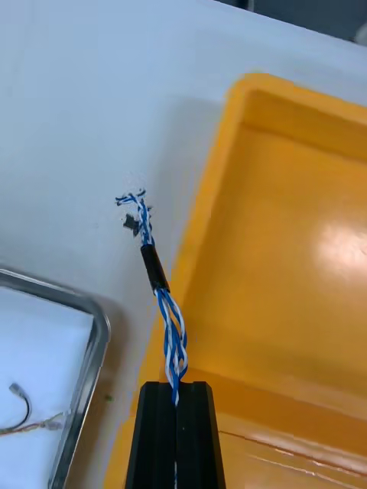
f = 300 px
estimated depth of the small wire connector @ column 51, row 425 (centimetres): 32.5
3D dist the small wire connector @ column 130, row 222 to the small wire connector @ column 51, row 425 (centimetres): 23.7
